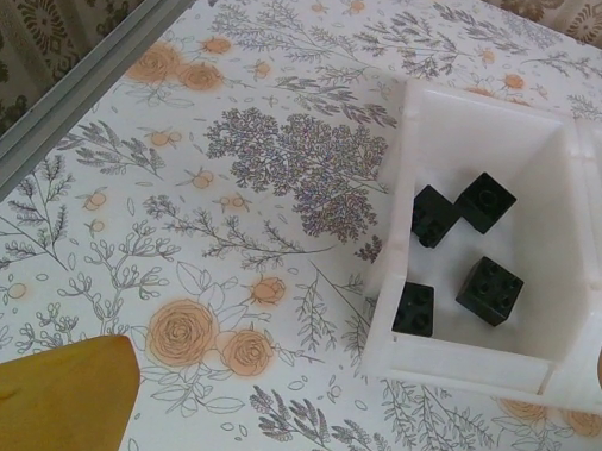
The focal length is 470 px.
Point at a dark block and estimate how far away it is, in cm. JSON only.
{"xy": [490, 288], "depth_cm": 30.4}
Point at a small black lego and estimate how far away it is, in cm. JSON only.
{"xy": [414, 320], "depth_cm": 28.2}
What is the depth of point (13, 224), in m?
0.286
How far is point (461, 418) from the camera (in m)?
0.278
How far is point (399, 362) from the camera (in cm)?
25.2
